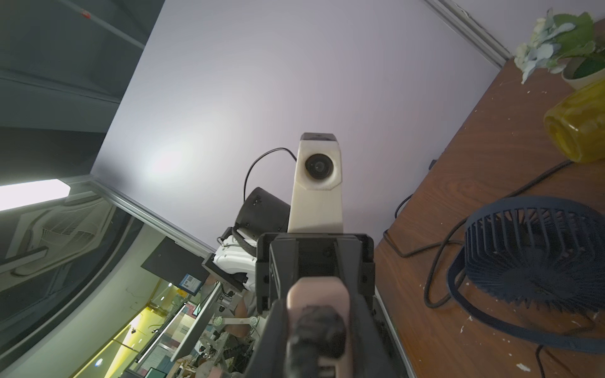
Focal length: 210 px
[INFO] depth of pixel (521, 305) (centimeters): 28.0
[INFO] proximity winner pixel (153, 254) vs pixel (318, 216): pixel (318, 216)
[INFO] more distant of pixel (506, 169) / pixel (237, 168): pixel (237, 168)
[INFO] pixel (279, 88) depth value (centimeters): 63.4
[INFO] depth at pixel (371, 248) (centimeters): 18.5
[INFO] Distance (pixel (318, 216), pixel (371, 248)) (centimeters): 5.4
